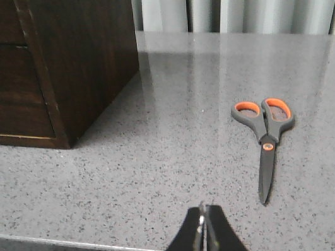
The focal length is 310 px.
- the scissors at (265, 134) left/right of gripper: right
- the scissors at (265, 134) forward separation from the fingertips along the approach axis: 24.0 centimeters
